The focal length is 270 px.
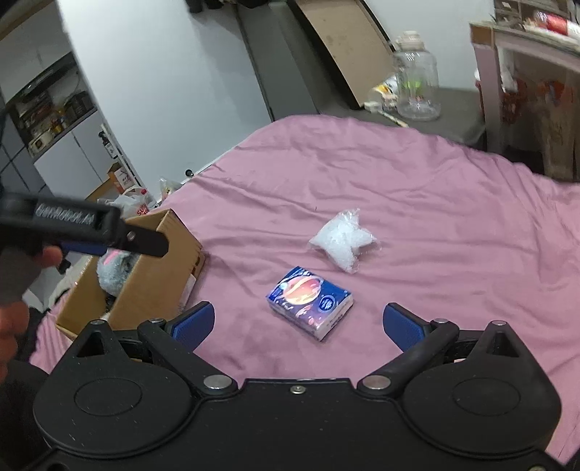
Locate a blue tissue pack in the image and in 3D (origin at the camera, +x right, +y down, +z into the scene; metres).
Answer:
[310, 302], at (0.011, 0.057, 0.240)

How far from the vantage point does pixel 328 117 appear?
57.5cm

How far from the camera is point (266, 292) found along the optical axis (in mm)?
296

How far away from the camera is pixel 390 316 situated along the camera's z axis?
0.383ft

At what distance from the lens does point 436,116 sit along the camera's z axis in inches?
21.42

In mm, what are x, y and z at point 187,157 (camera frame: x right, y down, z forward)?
(-623, -458, 1382)

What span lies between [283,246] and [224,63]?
4.653 ft

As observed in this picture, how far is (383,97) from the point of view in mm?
628

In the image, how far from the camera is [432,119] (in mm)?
541

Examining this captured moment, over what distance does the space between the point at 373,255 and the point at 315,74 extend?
60.0 cm

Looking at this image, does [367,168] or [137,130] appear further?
[137,130]

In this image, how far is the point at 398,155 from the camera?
410 mm

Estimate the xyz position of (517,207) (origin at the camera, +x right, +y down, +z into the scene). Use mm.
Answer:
(285, -41, 264)

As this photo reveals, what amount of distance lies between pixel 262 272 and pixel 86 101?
268.5cm

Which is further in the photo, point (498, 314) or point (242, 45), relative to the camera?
point (242, 45)

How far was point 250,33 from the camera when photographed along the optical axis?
119.0 centimetres

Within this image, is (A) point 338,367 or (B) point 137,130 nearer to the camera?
(A) point 338,367

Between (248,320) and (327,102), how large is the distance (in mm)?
644
